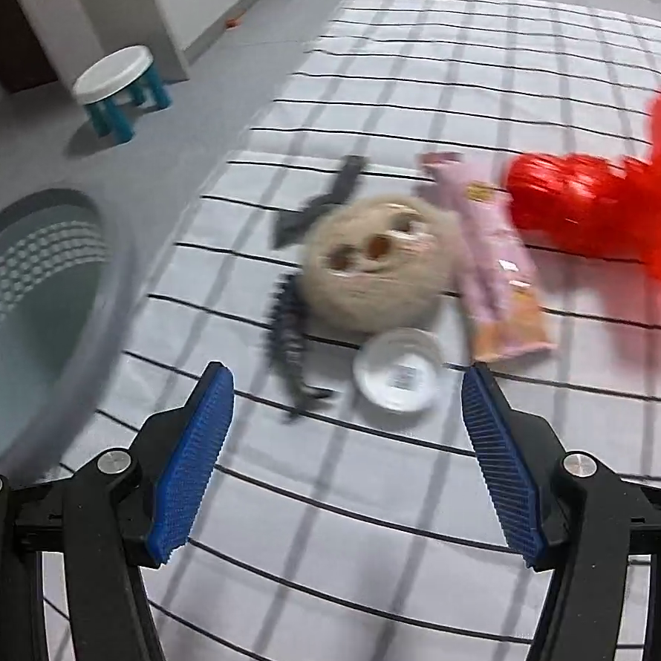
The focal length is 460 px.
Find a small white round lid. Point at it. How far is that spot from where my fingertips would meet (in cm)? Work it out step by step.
Where the fingertips would meet: pixel (350, 394), depth ≈ 12.9 cm
Small white round lid: pixel (397, 375), depth ≈ 20.7 cm
Forward = object depth - fingertip depth = 20.7 - 12.9 = 7.8 cm
Right of the fingertips ≈ 2.2 cm
Down from the fingertips ≈ 1.3 cm
Distance = sqrt(forward^2 + right^2 + down^2) = sqrt(7.8^2 + 2.2^2 + 1.3^2) = 8.2 cm
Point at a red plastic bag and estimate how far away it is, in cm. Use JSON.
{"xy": [642, 208], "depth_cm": 18.6}
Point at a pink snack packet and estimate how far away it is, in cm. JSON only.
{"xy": [494, 267], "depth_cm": 20.9}
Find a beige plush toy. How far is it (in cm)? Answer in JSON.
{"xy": [371, 275], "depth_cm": 19.7}
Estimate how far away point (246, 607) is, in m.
0.151
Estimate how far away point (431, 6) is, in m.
0.437
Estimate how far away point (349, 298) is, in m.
0.197
